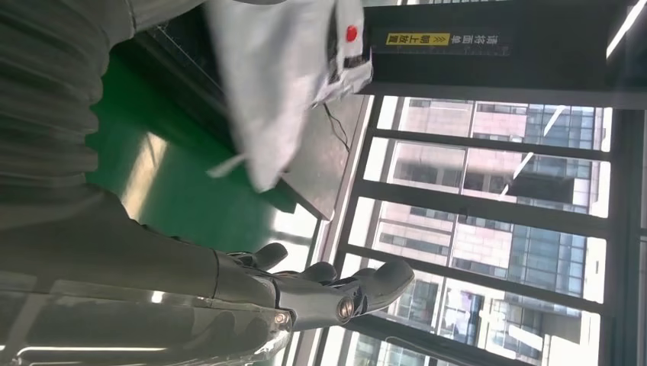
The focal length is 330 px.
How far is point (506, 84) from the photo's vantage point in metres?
0.497

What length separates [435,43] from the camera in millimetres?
556

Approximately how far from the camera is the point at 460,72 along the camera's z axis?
1.733 feet

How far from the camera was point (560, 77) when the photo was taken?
1.552 feet

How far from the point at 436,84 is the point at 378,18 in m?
0.180

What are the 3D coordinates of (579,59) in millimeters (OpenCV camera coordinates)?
(372, -186, 470)

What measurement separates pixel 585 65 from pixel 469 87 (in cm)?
15.4

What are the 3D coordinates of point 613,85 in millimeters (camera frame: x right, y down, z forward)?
(400, -140, 447)

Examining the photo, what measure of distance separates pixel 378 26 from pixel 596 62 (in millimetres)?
340

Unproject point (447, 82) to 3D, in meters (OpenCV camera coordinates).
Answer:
(0.203, -0.170, 0.532)

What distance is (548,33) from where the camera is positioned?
497mm

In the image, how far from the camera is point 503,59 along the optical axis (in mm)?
509

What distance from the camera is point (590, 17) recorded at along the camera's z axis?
48.2 centimetres

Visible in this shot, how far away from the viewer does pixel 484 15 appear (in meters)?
0.545

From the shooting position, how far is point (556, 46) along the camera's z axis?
48.7 centimetres
